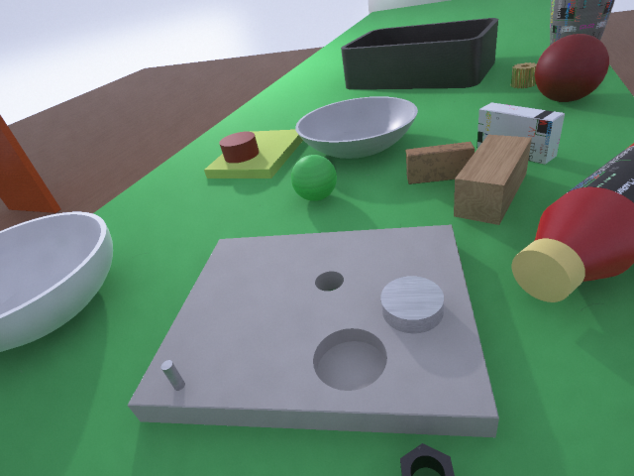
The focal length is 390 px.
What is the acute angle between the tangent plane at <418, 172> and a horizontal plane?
~90°
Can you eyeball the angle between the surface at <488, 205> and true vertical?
~0°
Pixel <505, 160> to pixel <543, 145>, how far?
~67 mm
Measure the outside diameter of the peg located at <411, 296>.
~32 mm
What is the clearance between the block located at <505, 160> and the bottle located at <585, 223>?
~33 mm
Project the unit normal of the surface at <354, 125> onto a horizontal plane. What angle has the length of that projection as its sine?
~36°
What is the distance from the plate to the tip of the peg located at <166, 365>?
~17 mm
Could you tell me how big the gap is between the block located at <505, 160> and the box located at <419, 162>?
~5 mm
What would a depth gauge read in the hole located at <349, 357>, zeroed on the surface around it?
~10 mm
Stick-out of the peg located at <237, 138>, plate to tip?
~20 mm
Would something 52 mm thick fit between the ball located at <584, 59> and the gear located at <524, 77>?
No
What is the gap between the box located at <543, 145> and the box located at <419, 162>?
~41 mm
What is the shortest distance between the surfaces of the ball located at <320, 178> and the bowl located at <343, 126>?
~28 mm
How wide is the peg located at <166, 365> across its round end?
~5 mm
